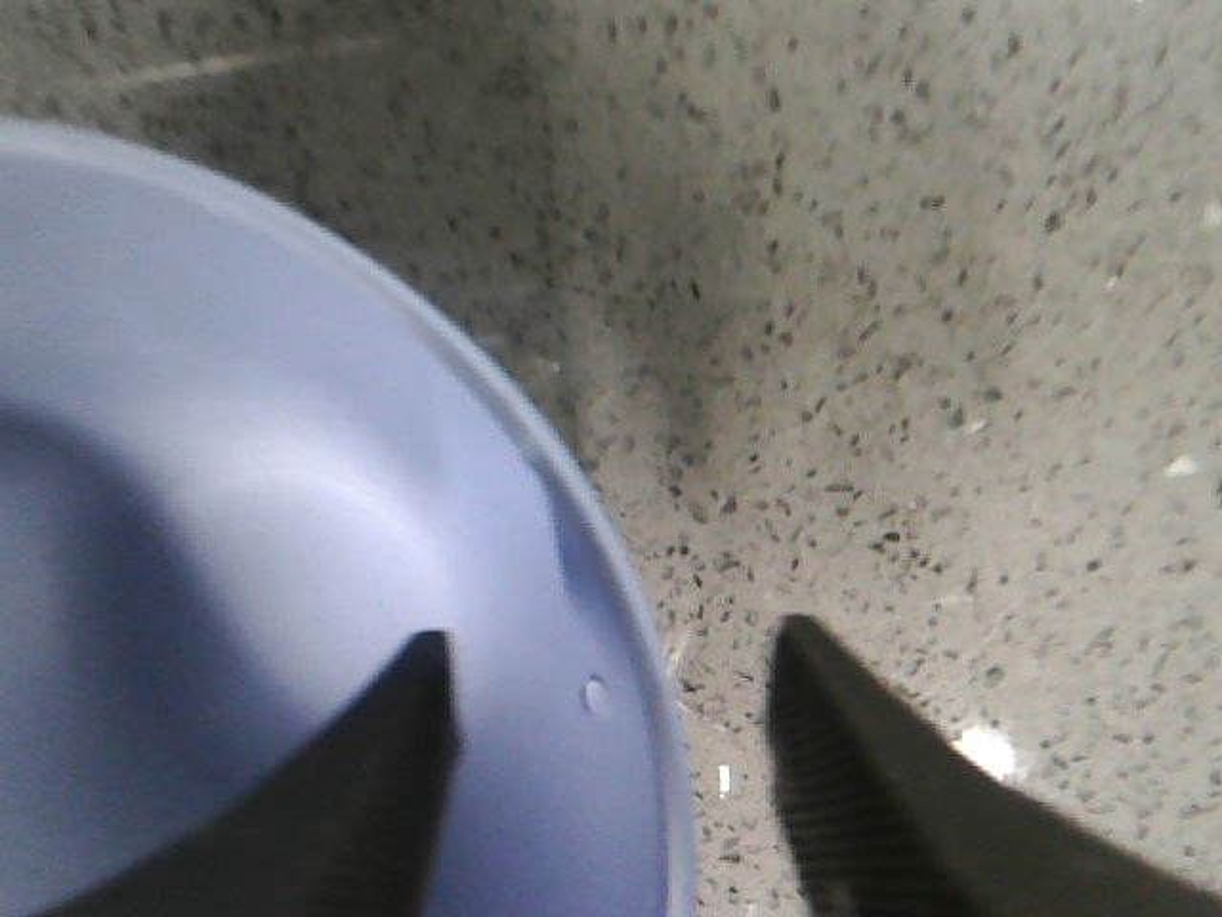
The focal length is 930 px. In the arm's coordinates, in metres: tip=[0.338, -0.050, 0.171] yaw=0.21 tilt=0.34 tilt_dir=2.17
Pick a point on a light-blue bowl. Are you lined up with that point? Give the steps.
Light-blue bowl: pixel (251, 574)
Going straight down, the gripper lands at: (623, 692)
Offset right in the picture ≈ -0.070 m
Offset up in the picture ≈ 0.008 m
Picture right, in the arm's axes = (cos(yaw), sin(yaw)) = (cos(0.21), sin(0.21)) = (0.978, 0.208)
Picture up, in the arm's axes = (-sin(yaw), cos(yaw)) = (-0.208, 0.978)
Move = offset right × picture right + offset up × picture up = -0.070 × (0.978, 0.208) + 0.008 × (-0.208, 0.978) = (-0.070, -0.007) m
New position = tip + move = (0.338, -0.050) + (-0.070, -0.007) = (0.268, -0.057) m
Length of the move = √((-0.070)² + (-0.007)²) = 0.070 m
Lined up (within 0.02 m)? 0.070 ≥ 0.02, so no
